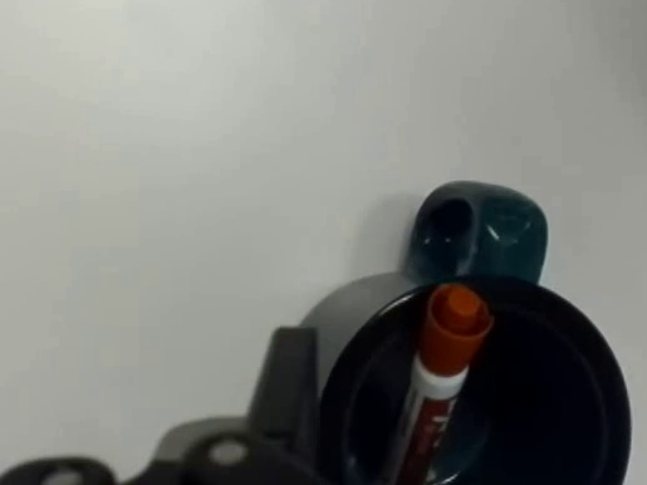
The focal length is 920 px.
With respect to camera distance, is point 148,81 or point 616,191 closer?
point 148,81

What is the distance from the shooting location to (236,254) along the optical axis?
1.146ft

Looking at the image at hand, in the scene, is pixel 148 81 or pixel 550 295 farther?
pixel 148 81

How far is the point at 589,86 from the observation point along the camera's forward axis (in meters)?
0.389

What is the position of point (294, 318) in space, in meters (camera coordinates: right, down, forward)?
(-0.011, 0.029, 0.355)

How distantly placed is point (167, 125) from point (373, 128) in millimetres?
79

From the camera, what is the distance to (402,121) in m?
0.366

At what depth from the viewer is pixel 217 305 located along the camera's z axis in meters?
0.348

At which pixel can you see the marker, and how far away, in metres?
[437, 387], 0.282 metres

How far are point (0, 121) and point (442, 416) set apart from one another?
0.601 feet

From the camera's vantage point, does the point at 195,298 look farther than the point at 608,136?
No

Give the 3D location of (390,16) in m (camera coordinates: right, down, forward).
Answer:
(0.027, -0.089, 0.366)

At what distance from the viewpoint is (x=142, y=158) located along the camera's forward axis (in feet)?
1.119

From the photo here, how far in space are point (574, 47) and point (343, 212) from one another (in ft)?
0.411

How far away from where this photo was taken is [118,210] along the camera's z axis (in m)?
0.339

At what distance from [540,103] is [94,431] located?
0.720 feet

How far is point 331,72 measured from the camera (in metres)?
0.359

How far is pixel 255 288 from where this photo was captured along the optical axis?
1.151 ft
